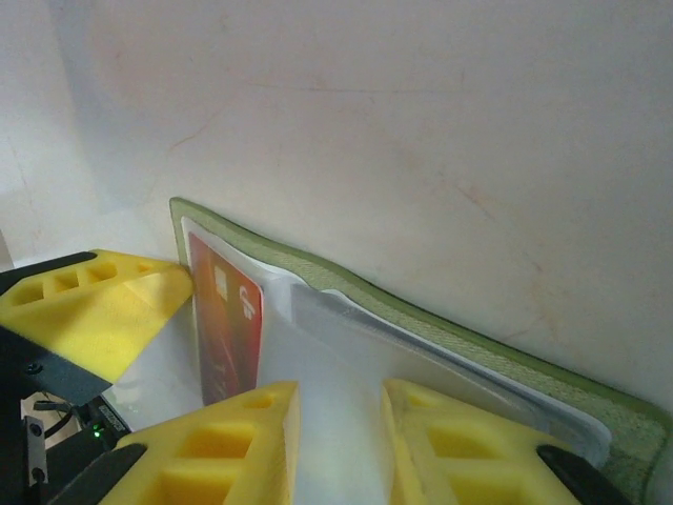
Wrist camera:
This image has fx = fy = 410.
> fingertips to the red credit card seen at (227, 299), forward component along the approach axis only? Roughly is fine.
54 millimetres.
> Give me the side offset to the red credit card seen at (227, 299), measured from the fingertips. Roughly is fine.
40 millimetres left.
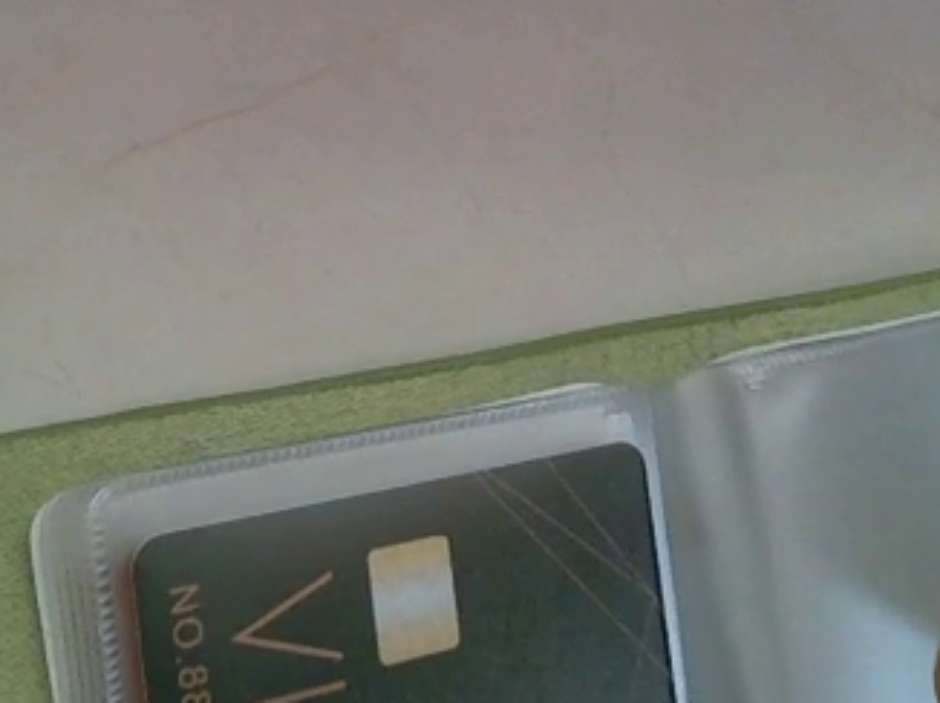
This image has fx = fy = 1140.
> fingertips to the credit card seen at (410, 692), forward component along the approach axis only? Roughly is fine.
10 millimetres.
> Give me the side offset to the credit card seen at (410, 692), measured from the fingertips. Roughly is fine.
4 millimetres right.
